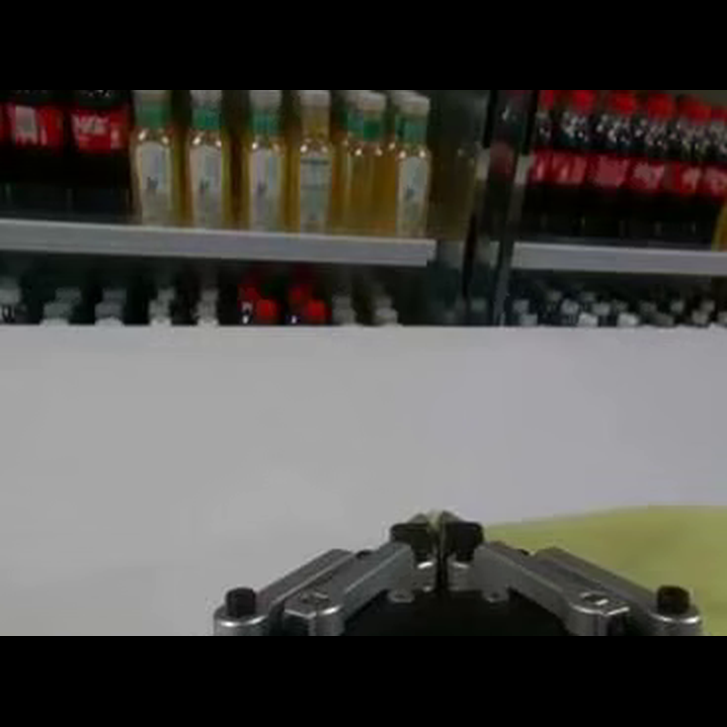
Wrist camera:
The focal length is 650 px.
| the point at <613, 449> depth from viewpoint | 13.8 inches |
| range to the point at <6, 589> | 9.1 inches |
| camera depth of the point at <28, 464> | 11.6 inches |
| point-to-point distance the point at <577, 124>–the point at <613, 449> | 30.7 inches |
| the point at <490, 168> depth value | 34.2 inches |
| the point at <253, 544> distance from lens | 10.3 inches |
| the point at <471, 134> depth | 34.1 inches |
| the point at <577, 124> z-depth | 38.8 inches |
